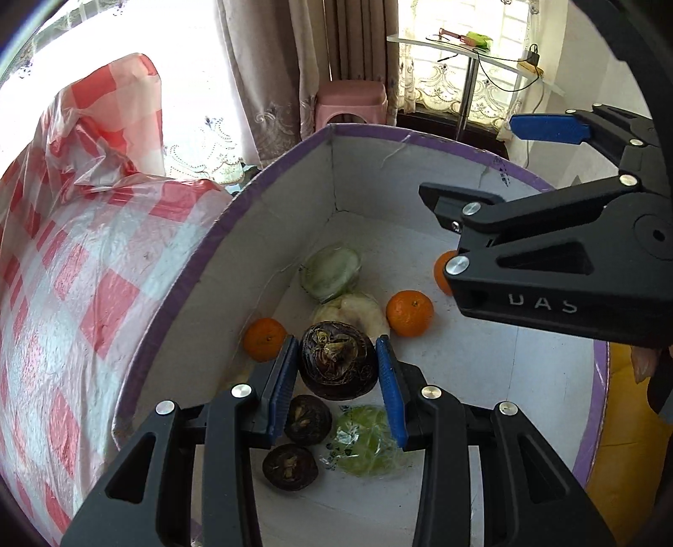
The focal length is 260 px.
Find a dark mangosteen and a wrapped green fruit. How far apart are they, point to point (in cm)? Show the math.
Dark mangosteen: pixel (338, 360), depth ≈ 10.7 cm
Wrapped green fruit: pixel (366, 442), depth ≈ 14.9 cm
Difference in the image plane ≈ 7.8 cm
Depth difference = 14.9 - 10.7 = 4.2 cm
Total distance = √(difference in the image plane² + depth difference²) = √(7.8² + 4.2²) = 8.9 cm
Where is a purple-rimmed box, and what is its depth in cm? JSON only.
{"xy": [235, 202], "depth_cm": 16.4}
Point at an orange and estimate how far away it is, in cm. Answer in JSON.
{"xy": [264, 339], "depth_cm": 19.6}
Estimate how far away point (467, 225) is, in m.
0.08
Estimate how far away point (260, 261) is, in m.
0.21
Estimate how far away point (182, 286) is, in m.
0.14
